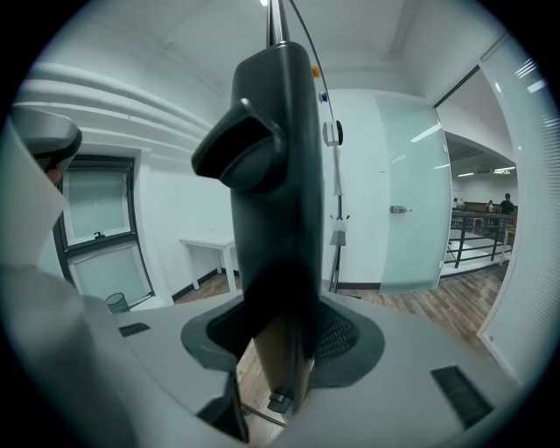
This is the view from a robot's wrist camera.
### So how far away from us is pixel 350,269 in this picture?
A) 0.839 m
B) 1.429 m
B)

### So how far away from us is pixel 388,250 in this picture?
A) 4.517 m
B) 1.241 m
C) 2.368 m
B)

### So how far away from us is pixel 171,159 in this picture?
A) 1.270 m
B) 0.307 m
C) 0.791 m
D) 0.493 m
A)

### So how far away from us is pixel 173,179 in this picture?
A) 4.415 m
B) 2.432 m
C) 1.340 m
C)

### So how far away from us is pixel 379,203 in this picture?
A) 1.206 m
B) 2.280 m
A)

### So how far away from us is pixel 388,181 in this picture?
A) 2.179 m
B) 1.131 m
B)

